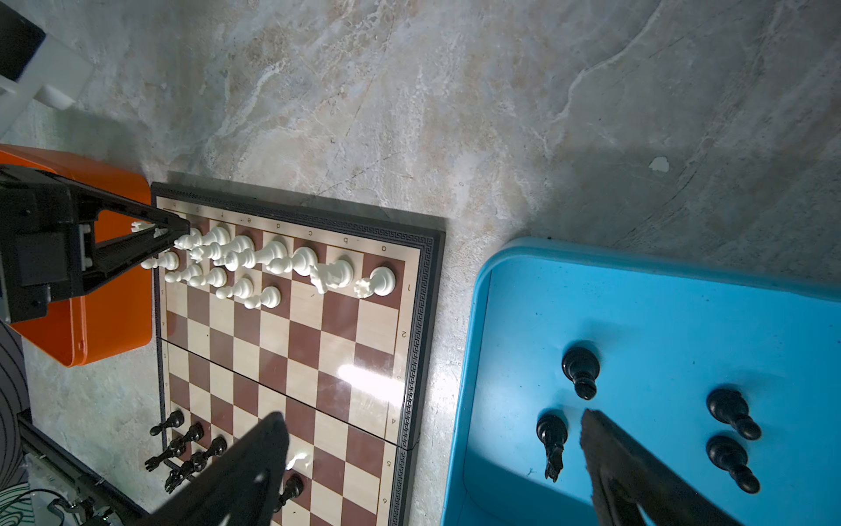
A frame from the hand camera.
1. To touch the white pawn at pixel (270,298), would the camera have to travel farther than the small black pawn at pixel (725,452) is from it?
Yes
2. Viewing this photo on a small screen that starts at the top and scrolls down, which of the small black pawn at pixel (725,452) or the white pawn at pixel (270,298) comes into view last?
The small black pawn
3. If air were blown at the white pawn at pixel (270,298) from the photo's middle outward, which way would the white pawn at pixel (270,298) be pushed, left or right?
Left
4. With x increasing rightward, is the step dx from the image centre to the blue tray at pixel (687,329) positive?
Yes
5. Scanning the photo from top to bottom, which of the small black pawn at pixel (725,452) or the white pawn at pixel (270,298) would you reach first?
The white pawn
